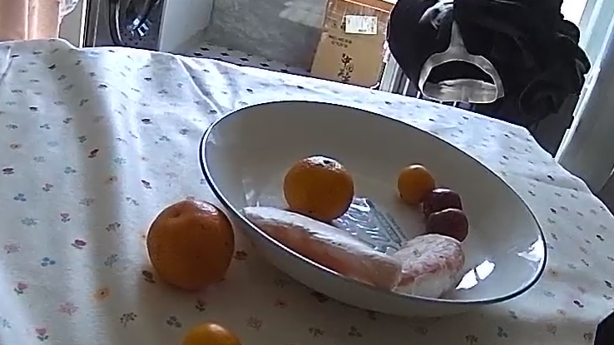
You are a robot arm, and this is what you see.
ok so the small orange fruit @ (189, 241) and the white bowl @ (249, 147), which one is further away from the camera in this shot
The white bowl.
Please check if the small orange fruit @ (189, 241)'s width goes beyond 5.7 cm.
No.
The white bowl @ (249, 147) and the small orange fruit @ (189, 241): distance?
4.6 in.
